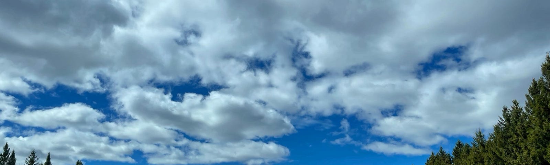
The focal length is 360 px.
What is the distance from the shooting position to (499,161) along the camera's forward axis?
54.3m

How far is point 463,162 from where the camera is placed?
77.6 meters

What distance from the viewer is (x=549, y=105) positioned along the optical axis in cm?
3856

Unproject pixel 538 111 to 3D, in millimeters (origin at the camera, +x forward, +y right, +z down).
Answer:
(39906, 29580, 3295)

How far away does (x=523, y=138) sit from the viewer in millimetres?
45875

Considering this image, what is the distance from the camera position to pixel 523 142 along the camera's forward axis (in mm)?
44156

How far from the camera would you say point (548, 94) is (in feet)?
129

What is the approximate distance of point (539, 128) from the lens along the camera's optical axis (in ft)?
129

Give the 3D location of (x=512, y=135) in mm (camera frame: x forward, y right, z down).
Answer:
(48656, 32495, 7307)

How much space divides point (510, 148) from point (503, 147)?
2418 mm

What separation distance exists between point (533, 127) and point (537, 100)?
3410 millimetres

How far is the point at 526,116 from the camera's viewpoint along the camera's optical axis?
153 ft

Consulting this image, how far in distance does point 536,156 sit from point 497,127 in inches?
523

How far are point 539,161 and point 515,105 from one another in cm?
1030

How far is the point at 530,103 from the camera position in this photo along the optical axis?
42.3 metres

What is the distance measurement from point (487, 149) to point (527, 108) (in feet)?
54.8

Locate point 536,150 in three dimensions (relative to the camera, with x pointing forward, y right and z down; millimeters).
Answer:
(40531, 29809, 7692)

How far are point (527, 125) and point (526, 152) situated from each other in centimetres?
432
